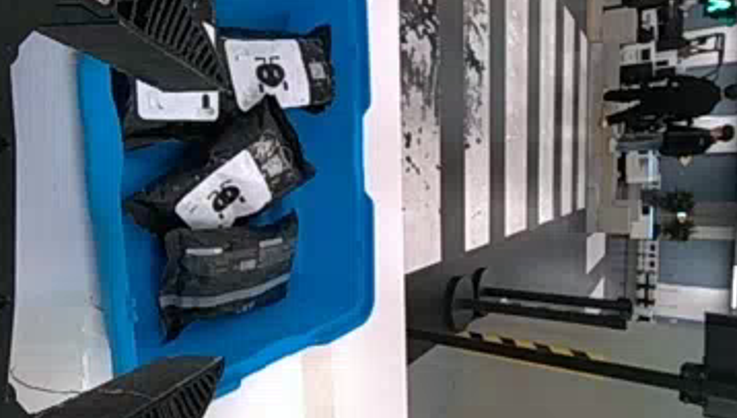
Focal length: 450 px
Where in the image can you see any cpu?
No cpu in view, so I can't say.
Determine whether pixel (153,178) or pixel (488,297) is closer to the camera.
Pixel (153,178) is nearer.
